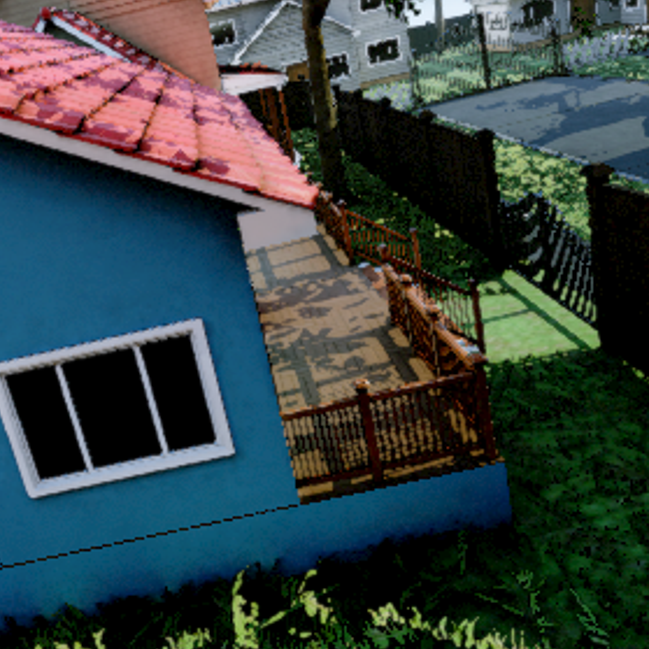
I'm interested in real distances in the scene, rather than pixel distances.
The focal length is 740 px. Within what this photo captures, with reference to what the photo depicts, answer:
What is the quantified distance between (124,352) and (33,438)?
1.23 metres

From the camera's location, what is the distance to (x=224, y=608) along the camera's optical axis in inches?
287

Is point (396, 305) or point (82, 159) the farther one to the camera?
point (396, 305)

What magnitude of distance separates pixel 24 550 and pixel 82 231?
130 inches

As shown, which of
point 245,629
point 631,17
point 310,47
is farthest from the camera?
point 631,17

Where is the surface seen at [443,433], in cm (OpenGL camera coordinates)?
(107, -101, -755)

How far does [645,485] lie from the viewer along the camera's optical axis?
324 inches

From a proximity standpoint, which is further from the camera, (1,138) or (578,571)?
(578,571)

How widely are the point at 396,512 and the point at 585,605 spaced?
173 cm

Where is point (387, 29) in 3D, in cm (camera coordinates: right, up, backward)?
(339, 1692, -4221)

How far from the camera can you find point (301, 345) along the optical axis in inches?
423

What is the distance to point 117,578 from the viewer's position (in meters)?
7.44

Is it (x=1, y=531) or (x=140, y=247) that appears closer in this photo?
(x=140, y=247)

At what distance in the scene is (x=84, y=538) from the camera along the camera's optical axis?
7208 mm

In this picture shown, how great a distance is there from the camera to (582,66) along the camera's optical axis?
35.4m

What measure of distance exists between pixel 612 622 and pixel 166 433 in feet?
13.2

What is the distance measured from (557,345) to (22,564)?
7.79 m

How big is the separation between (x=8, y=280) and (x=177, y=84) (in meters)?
7.99

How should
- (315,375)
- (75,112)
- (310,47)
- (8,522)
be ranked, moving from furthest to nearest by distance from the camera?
(310,47) → (315,375) → (8,522) → (75,112)

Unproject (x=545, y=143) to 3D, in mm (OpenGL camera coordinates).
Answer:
(6538, 5628, -23706)

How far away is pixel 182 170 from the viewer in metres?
5.77

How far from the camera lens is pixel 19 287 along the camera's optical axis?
20.2ft

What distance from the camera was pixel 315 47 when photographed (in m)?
18.5
